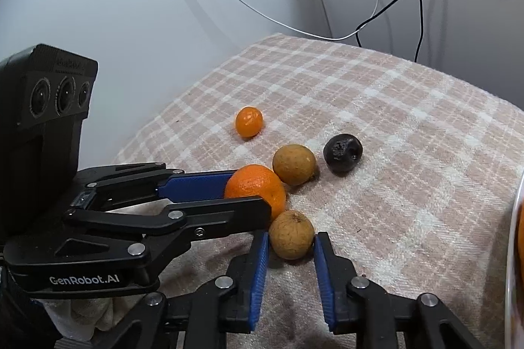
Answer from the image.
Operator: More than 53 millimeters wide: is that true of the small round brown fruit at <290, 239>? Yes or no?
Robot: No.
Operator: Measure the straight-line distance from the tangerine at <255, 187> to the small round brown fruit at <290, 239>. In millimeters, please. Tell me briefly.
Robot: Looks like 35 millimeters.
